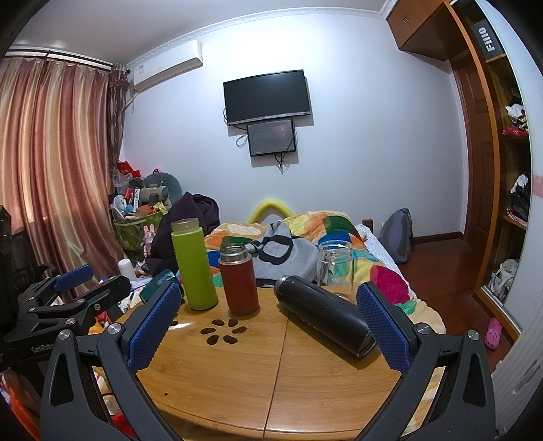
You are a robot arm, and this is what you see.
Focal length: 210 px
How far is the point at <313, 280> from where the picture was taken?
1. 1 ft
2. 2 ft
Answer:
2. 2 ft
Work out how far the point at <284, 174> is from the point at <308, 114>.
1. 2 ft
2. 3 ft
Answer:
1. 2 ft
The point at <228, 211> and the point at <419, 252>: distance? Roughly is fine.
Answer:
6 ft
